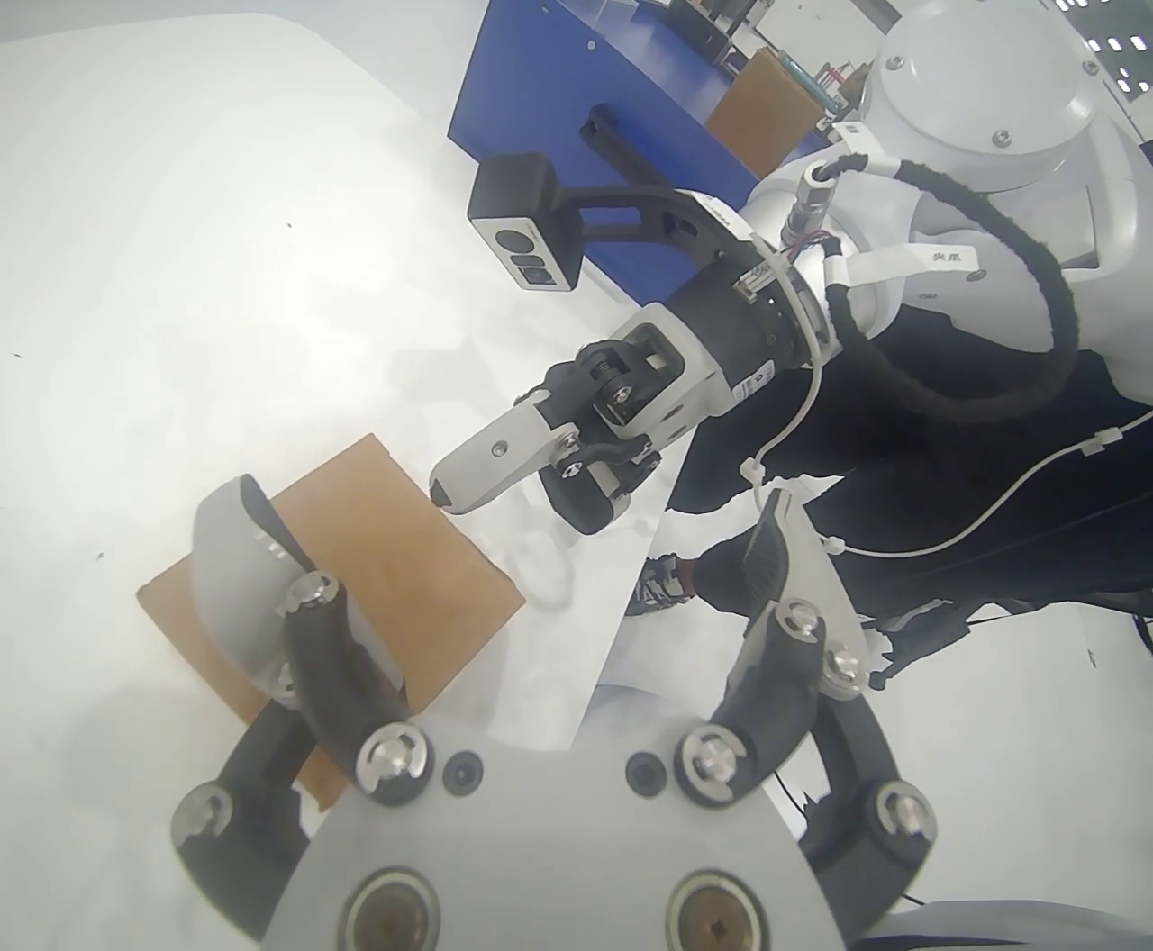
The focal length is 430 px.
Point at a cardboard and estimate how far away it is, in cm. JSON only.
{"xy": [767, 110], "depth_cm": 37.8}
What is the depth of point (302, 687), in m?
0.066
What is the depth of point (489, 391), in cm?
30.9
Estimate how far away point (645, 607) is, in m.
1.043
